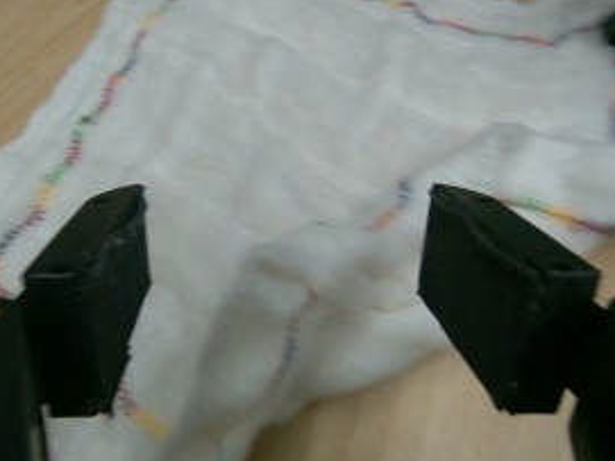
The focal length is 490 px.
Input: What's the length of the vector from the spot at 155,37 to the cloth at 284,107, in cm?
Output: About 7.5 cm.
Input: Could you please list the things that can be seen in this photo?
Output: I can see a white cloth with multicoloured stitching, two black gripper fingers and a light brown surface.
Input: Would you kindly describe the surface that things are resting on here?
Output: It is a light brown surface that looks like wood.
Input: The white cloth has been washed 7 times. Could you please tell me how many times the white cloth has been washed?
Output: The white cloth has been washed 7 times.
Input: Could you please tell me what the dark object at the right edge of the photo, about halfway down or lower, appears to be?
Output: A black gripper finger
